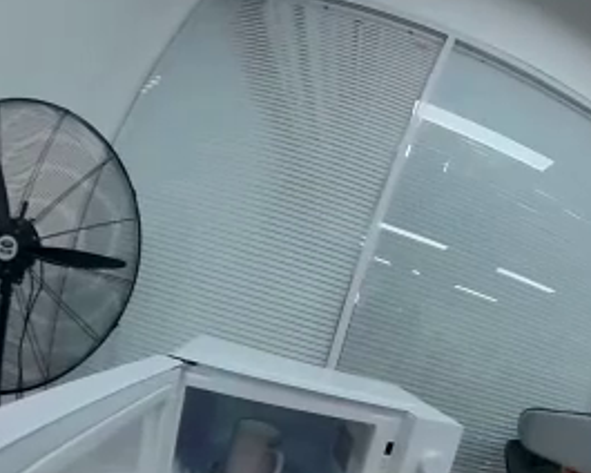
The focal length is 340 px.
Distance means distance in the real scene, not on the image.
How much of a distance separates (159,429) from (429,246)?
3.296 ft

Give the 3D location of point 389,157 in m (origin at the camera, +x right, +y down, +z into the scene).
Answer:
(0.320, -0.298, 1.250)

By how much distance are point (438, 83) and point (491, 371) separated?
45.92 inches

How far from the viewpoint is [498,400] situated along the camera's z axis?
3.076 feet

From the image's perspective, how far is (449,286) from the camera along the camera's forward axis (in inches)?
42.73

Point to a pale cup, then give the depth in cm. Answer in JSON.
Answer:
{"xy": [253, 451], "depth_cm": 49.0}

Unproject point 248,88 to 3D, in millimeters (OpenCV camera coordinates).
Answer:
(-197, -564, 1403)

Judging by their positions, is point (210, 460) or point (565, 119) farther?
point (565, 119)

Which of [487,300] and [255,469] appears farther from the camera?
[487,300]

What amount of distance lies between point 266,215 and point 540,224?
1020mm

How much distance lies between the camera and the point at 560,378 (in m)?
0.914

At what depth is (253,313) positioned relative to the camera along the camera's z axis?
1160mm

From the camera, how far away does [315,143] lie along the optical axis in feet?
4.261

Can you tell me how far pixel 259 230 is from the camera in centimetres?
123.4

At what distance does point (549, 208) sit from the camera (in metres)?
1.117

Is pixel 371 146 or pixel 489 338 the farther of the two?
pixel 371 146

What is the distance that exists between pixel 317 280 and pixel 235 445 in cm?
70.3

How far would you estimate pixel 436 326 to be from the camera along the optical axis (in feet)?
3.453
